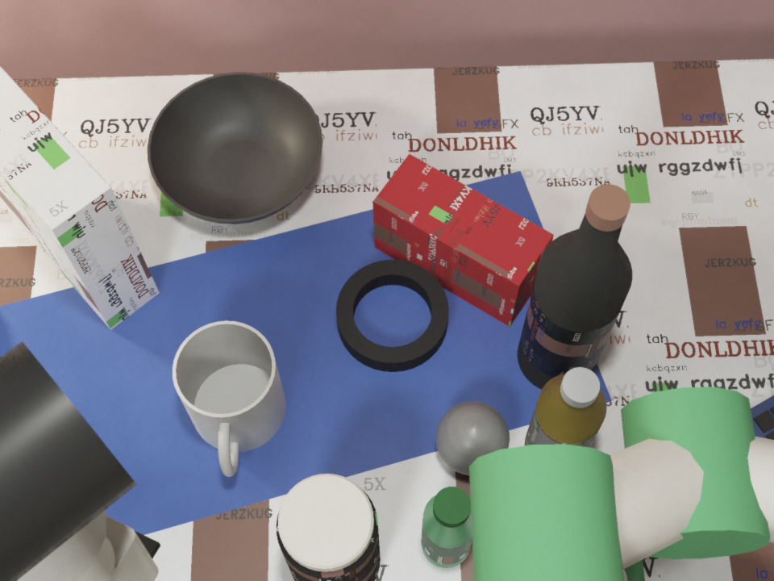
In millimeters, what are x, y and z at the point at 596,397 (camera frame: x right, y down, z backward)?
(168, 86, -907)

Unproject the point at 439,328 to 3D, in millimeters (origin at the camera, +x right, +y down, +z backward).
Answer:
(50, 36, -1078)

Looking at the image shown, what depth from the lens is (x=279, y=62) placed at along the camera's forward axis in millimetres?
1467

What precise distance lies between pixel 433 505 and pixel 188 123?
50.8cm

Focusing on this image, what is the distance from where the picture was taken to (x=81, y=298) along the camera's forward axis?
1121mm

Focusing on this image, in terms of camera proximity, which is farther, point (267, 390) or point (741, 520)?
point (267, 390)

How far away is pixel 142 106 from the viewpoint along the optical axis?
1.217 m

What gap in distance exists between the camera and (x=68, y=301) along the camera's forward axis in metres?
1.120

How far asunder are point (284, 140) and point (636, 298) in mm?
396

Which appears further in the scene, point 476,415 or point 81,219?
point 476,415

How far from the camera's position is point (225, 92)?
46.56 inches

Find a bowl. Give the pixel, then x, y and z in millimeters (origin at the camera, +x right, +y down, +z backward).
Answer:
(235, 148), at (-160, -149, -1189)

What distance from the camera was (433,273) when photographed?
110.8cm

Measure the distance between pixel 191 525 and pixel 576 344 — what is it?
0.382 m

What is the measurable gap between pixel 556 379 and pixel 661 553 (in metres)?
0.224

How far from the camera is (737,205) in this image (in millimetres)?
1159

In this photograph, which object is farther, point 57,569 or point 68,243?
point 68,243

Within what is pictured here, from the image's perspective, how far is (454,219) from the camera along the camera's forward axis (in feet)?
3.433
